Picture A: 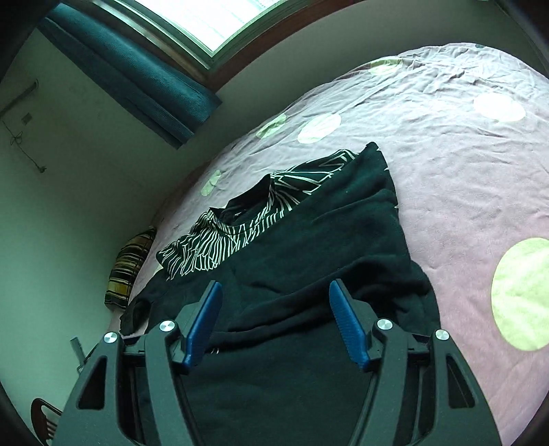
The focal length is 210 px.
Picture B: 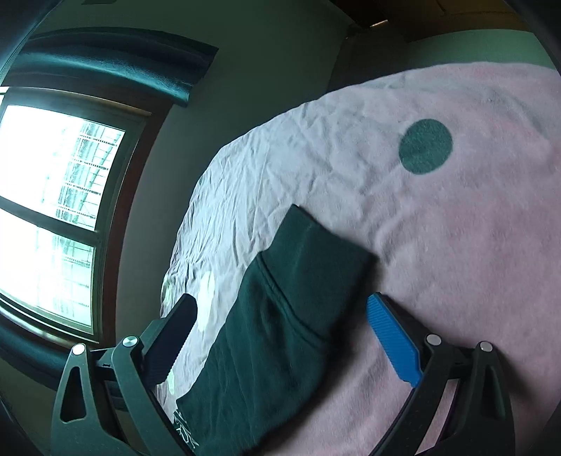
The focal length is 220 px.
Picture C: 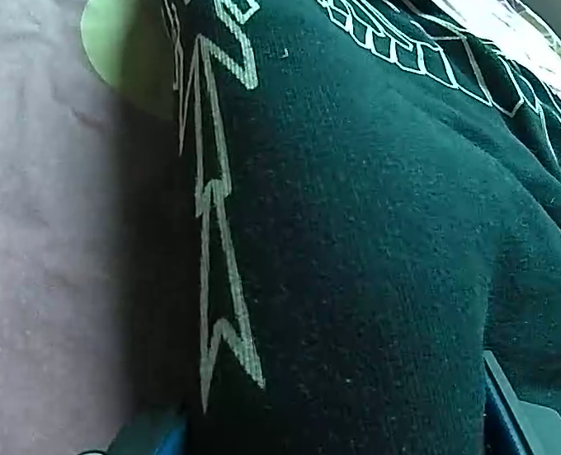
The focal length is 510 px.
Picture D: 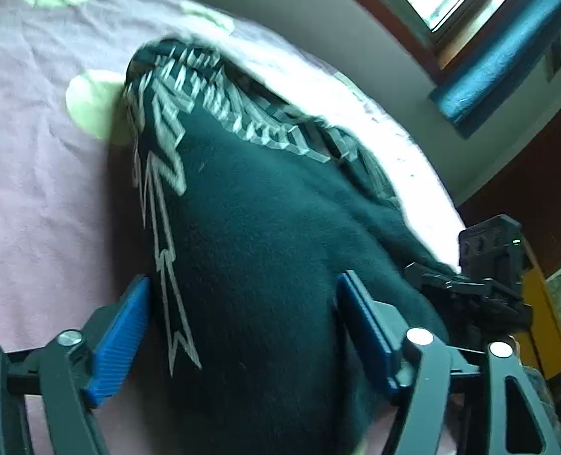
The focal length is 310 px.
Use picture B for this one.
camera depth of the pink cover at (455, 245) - 75 mm
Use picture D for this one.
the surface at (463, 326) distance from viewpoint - 168 mm
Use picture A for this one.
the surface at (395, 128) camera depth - 257 mm
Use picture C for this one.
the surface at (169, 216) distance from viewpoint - 160 mm
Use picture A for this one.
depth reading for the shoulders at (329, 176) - 271 mm
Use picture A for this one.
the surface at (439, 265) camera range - 138 mm
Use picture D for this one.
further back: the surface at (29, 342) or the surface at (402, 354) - The surface at (29, 342)
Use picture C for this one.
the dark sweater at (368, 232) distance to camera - 92 mm
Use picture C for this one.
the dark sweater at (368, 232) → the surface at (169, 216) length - 86 mm
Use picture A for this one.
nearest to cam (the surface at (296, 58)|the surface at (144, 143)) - The surface at (296, 58)
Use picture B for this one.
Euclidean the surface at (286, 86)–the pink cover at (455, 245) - 1004 mm
